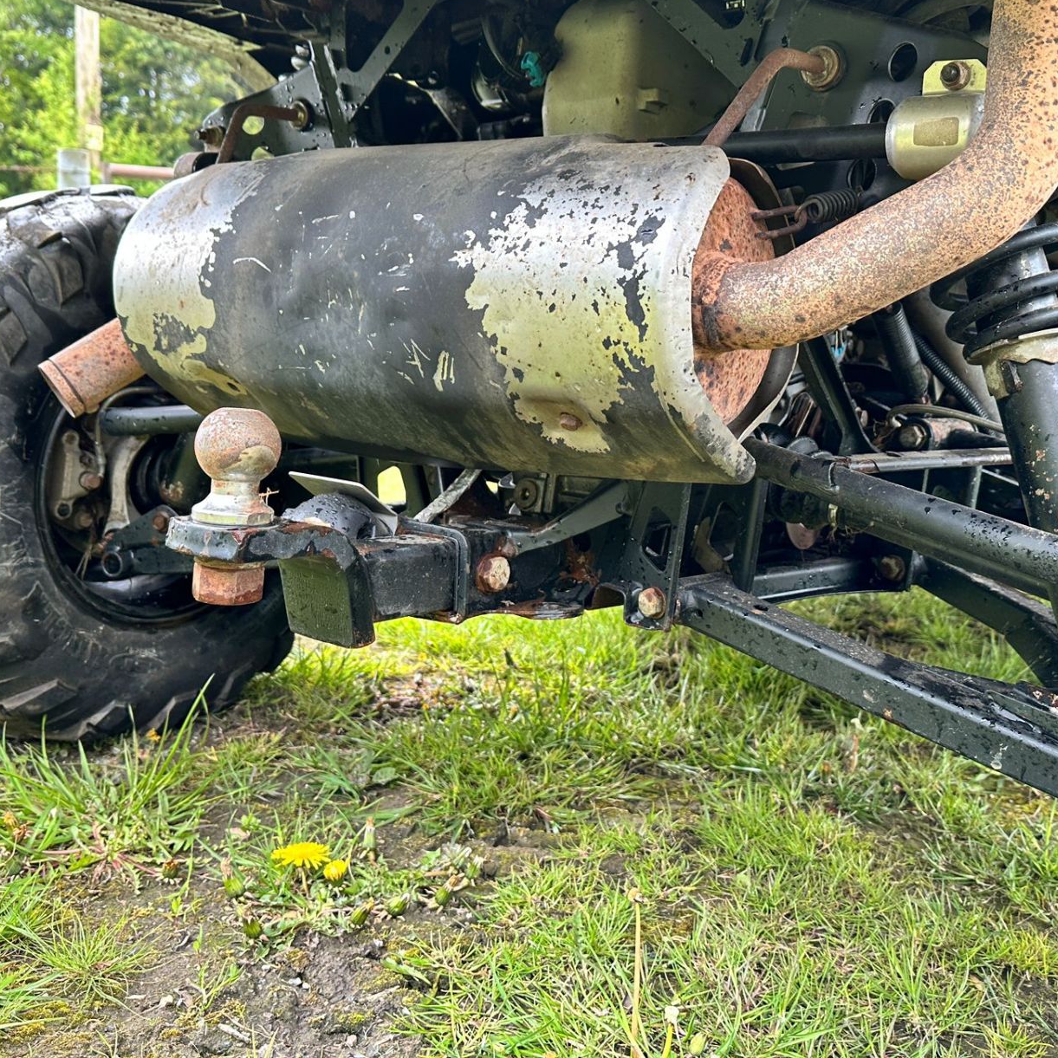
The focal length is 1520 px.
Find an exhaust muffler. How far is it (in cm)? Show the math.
Position in the image: (458, 301)
Opposite edges: (114, 276), (793, 351)
Apparent size = √((793 - 114)² + (351 - 276)²) = 683 px
Actual size ≈ 45.9 cm
Depth = focal length × actual size / apparent size = 1520 × 45.9 / 683 = 102.1 cm
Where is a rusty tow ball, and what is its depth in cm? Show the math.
Position in the image: (234, 496)
Opposite edges: (225, 606), (241, 408)
Apparent size = √((241 - 225)² + (606 - 408)²) = 199 px
Actual size ≈ 14.1 cm
Depth = focal length × actual size / apparent size = 1520 × 14.1 / 199 = 107.7 cm
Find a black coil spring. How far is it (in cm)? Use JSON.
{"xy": [1015, 295], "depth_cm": 106.3}
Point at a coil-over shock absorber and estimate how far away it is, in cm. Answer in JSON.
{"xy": [1053, 438], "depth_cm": 107.1}
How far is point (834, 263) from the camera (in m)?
0.93
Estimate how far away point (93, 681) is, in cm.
145.8
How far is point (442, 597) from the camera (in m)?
1.21
